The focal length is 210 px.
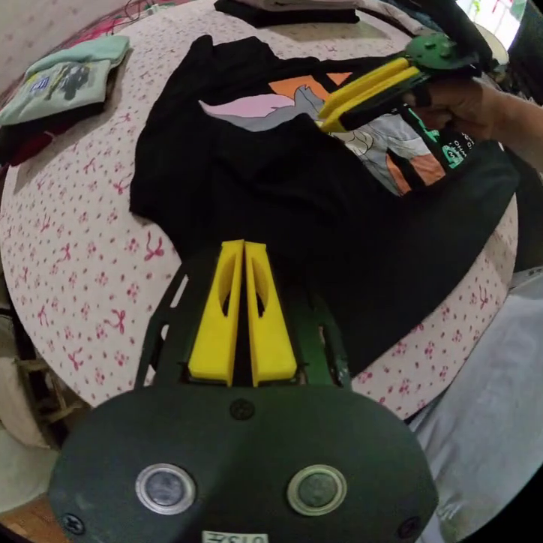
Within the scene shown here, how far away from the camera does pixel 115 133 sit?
235 mm

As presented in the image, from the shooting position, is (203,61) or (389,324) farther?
(203,61)

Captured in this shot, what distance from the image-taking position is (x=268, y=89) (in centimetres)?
25.2

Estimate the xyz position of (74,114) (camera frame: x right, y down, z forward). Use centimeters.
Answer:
(-34.8, -27.4, 19.7)

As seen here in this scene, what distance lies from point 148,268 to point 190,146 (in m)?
0.164

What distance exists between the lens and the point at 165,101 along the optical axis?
0.237 meters

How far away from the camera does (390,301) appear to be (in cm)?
21.6

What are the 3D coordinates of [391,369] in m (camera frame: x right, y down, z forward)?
(0.139, 0.114, 0.211)

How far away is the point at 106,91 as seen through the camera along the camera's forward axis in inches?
9.64

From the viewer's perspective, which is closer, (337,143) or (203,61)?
(337,143)

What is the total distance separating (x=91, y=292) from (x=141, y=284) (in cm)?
7.9

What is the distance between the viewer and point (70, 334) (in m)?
0.192

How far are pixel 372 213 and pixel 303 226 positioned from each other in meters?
0.085

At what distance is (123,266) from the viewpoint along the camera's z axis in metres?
0.210

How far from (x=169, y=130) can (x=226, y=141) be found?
8.7 cm

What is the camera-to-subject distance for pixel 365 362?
0.206 m

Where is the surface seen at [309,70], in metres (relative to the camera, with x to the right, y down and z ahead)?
(0.080, -0.347, 0.262)

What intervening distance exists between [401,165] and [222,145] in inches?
9.78

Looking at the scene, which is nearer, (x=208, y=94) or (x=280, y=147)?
(x=280, y=147)

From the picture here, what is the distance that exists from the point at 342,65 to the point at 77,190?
525 mm

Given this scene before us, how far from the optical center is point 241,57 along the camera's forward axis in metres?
0.255
